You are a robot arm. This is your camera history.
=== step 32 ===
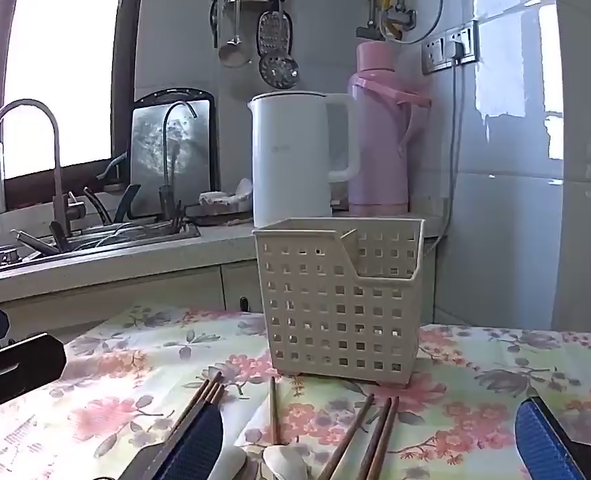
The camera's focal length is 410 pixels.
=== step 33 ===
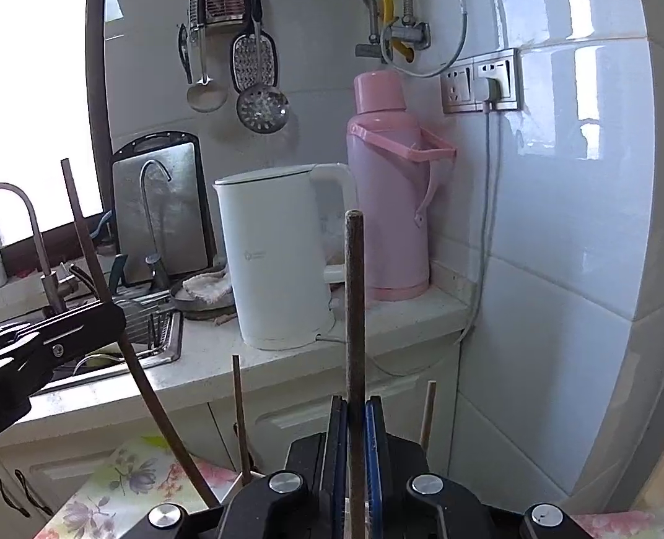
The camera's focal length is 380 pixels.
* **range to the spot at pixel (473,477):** 676 mm.
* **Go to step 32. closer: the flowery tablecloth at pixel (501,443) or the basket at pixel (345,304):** The flowery tablecloth.
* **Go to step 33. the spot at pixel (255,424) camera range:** 570 mm.
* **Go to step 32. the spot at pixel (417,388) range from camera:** 352 mm.
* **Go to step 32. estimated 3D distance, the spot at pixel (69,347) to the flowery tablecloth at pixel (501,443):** 539 mm.
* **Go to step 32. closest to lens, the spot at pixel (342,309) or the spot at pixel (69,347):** The spot at pixel (342,309).
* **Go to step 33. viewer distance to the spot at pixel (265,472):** 593 mm.
